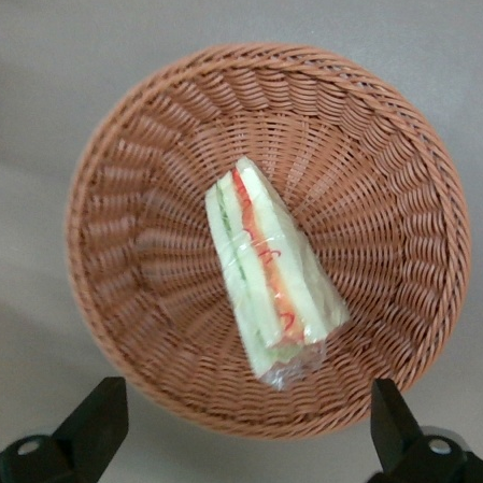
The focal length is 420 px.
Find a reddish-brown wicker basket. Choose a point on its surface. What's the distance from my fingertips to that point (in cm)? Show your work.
Where the fingertips would meet: at (252, 384), depth ≈ 16.3 cm
Reddish-brown wicker basket: at (358, 165), depth ≈ 32.3 cm
Forward = object depth − fingertip depth = 32.3 − 16.3 = 16.0 cm
Right of the fingertips ≈ 7.0 cm
Down from the fingertips ≈ -11.9 cm
Total distance = √(forward² + right² + down²) = √(16.0² + 7.0² + (-11.9)²) = 21.1 cm
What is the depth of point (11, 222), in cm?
36.8
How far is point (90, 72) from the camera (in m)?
0.331
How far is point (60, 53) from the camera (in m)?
0.329
